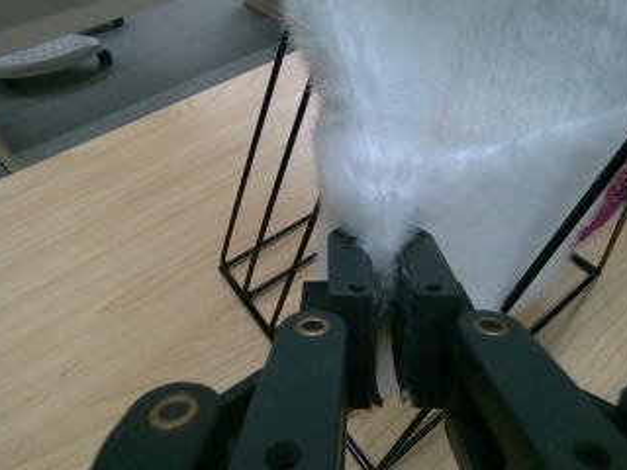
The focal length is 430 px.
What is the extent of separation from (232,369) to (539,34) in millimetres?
216

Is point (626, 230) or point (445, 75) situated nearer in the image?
point (445, 75)

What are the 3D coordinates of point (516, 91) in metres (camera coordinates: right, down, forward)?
(0.054, -0.039, 0.111)

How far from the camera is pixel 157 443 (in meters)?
0.051

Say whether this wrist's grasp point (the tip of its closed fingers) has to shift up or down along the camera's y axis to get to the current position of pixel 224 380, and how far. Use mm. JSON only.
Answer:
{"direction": "down", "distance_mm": 74}

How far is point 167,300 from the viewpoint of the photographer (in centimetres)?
27.7

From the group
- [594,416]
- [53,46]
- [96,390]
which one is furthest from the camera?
[53,46]

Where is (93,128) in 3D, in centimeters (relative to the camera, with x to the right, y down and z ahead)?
(-70.1, -34.1, 138.5)

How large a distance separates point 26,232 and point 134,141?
0.115 metres

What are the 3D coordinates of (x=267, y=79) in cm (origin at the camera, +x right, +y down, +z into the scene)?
(-4.7, -16.0, 43.8)

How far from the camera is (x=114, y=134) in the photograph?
0.395 m

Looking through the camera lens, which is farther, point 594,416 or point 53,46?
point 53,46

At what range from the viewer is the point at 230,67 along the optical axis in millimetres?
1569

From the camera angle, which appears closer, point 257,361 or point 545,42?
point 545,42

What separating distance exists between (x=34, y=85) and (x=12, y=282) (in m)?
1.609

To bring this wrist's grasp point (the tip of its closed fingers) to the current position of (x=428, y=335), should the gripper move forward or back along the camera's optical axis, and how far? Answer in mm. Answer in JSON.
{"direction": "back", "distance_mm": 37}

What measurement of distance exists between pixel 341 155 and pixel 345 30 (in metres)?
0.026

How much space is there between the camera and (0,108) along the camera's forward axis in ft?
4.875

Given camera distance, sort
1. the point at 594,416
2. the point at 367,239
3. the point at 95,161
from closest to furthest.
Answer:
the point at 594,416 < the point at 367,239 < the point at 95,161

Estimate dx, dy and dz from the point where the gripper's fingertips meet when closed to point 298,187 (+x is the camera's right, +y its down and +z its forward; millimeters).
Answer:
(-26, -45, 221)

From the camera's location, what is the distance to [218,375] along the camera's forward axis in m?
0.243

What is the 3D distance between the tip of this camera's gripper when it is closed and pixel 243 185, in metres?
0.151

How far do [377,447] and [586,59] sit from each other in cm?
19.0

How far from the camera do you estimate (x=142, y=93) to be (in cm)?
149.7

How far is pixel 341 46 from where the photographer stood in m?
0.089

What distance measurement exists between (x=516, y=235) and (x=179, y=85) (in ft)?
5.153

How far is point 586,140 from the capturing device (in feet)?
0.397
